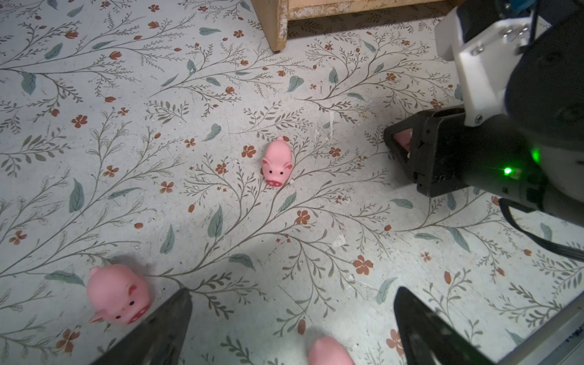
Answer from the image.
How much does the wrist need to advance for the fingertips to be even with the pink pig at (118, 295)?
Around 0.044 meters to go.
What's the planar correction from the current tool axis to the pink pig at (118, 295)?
Go 0.131 meters left and 0.054 meters down.
